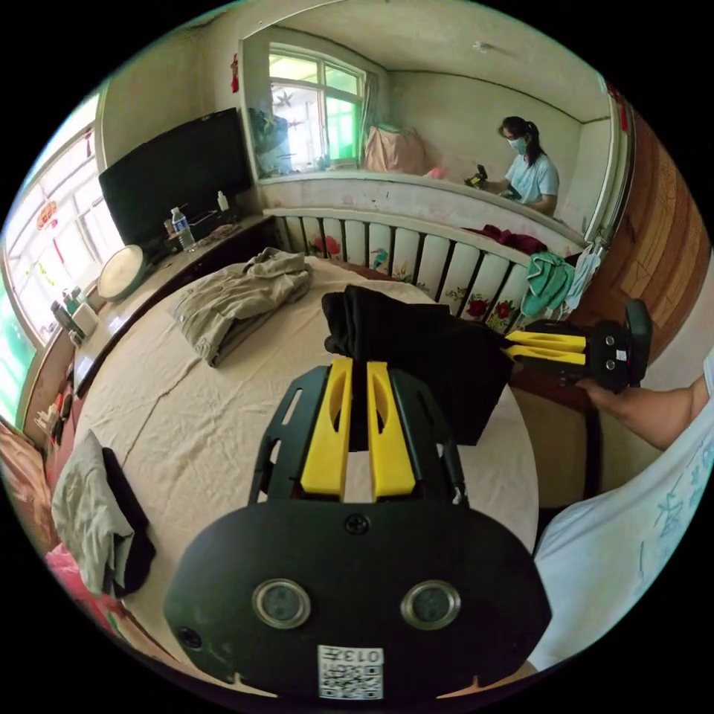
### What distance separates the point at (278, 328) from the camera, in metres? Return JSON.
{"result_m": 0.490}

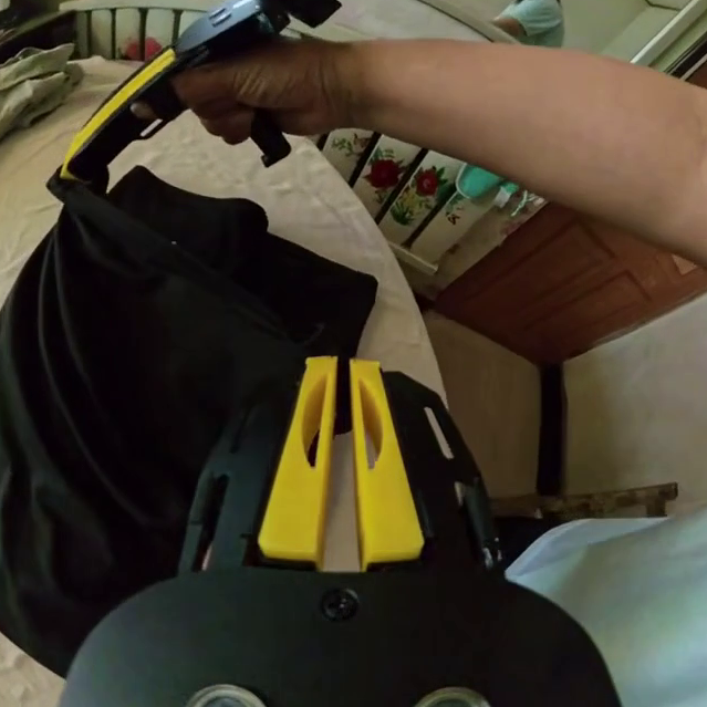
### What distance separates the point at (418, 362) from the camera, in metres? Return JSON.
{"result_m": 0.298}

